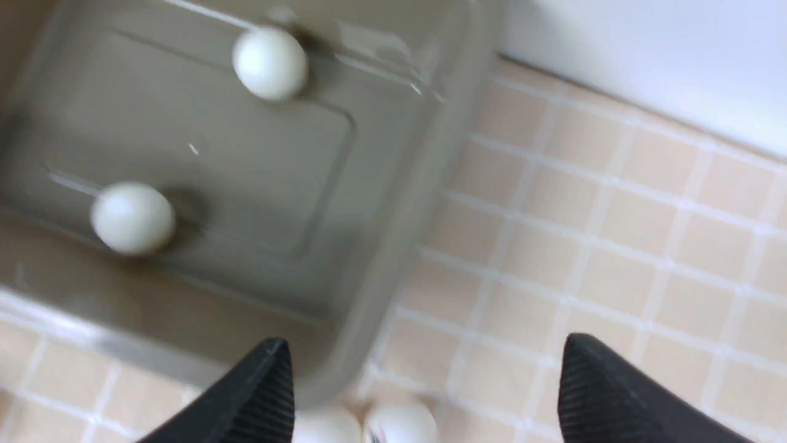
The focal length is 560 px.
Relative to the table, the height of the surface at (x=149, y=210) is 40mm.
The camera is 336mm above the table.
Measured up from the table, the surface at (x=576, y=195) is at 0mm.
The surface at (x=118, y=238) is 42mm above the table.
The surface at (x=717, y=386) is 0mm above the table.
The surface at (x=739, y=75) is 56mm above the table.
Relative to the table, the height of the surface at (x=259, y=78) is 31mm.
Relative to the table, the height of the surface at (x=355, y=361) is 91mm.
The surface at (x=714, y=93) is 31mm above the table.
